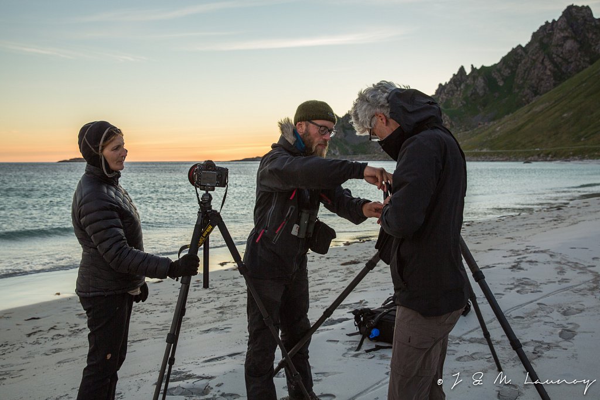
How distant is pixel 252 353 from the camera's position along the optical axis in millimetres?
3281

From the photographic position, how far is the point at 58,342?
644 centimetres

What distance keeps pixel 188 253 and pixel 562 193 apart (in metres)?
33.3

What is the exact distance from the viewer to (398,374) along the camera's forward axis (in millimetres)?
2549

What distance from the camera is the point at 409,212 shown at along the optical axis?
2.29 metres

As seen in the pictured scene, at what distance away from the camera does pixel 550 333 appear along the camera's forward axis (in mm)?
4617

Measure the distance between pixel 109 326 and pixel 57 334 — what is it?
14.7 feet

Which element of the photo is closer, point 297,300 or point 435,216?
point 435,216

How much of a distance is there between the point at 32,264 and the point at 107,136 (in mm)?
12173

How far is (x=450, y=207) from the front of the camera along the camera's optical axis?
7.91ft

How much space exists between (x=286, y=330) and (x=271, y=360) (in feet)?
1.27

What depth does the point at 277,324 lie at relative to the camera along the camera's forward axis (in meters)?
3.46

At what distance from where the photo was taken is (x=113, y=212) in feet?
10.4

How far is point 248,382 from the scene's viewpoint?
3.29 meters

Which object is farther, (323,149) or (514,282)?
(514,282)

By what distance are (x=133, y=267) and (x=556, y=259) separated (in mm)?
7248

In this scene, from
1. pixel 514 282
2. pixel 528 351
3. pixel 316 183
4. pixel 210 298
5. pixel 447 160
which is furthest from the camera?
pixel 210 298

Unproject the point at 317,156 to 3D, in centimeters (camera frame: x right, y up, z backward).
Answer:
(12, 30, -315)

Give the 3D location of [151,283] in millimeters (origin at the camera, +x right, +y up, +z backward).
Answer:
(-3259, -1826, -10008)

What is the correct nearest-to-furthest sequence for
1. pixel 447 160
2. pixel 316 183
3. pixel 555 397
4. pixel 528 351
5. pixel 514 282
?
pixel 447 160, pixel 316 183, pixel 555 397, pixel 528 351, pixel 514 282

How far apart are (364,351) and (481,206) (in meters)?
25.2

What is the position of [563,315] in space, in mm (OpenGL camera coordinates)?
(2905, -1280, -5031)

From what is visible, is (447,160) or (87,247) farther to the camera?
(87,247)
